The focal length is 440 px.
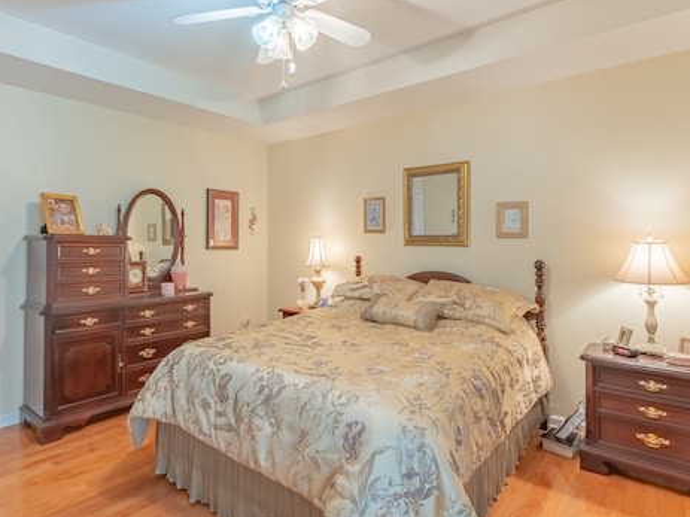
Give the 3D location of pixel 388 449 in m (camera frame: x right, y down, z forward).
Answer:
(0.14, 0.65, 1.53)

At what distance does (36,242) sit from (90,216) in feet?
1.70

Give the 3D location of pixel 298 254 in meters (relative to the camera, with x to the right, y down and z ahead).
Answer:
(-0.52, -0.05, 4.70)

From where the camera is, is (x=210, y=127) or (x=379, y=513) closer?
(x=379, y=513)

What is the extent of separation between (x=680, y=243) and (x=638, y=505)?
59.3 inches

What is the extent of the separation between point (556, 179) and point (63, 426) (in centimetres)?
381

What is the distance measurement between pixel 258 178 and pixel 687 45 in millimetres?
3686

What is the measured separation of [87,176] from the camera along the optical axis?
3.35 metres

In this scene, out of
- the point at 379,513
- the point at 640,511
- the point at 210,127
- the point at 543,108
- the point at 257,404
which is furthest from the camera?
the point at 210,127

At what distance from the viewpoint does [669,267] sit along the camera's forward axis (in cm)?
259

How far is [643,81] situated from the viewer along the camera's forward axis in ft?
9.43

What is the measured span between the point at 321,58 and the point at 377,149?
1.11 meters

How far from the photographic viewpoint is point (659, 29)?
8.05 feet

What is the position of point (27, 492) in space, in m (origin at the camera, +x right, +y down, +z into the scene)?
(-1.70, 1.25, 2.23)

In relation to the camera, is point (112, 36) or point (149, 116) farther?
point (149, 116)

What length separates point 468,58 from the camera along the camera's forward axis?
2.88 meters

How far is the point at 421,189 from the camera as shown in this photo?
381 centimetres

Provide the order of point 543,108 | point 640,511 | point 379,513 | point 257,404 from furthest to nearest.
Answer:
point 543,108
point 640,511
point 257,404
point 379,513

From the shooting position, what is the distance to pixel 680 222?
281 centimetres

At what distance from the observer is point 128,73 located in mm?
3014

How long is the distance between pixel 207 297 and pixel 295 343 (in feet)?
5.31

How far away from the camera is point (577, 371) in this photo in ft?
10.3

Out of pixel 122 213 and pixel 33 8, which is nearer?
pixel 33 8
